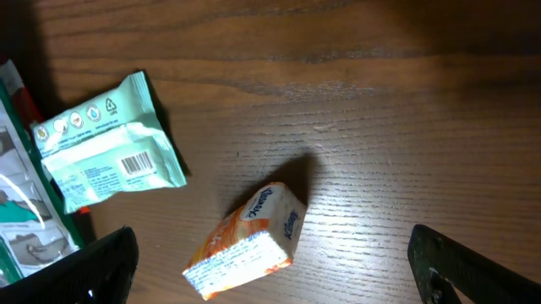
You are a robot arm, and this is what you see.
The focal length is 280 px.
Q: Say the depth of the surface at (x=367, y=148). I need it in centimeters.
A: The depth is 15.6 cm.
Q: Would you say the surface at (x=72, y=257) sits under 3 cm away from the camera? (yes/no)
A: no
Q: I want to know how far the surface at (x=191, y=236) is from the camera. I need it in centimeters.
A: I'd say 23.0 cm.
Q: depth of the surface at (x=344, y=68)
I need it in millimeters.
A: 148 mm or so.
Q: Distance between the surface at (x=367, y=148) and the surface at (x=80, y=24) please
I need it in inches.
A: About 8.7 in.
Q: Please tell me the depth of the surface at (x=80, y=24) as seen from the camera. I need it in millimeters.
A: 200 mm or so.
